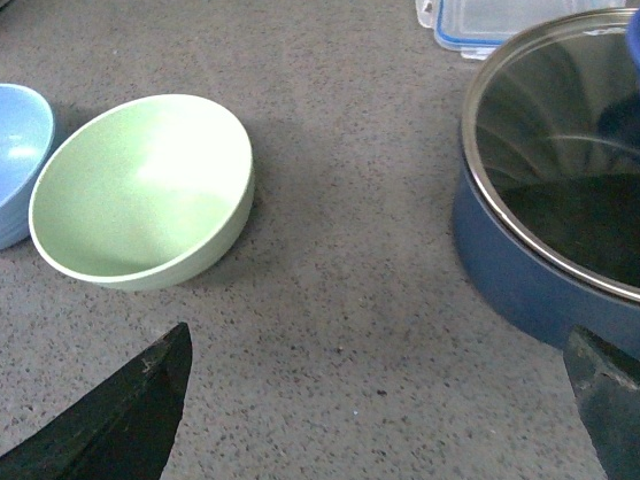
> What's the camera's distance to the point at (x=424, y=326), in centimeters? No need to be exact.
Roughly 26 cm
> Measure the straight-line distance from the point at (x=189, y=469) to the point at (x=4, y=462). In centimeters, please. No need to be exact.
Roughly 20 cm
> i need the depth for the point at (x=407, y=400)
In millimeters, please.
Roughly 245 mm
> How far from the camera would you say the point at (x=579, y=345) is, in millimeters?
Roughly 94 mm
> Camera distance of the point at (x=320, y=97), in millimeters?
Roughly 369 mm
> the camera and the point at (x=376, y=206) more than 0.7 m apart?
No
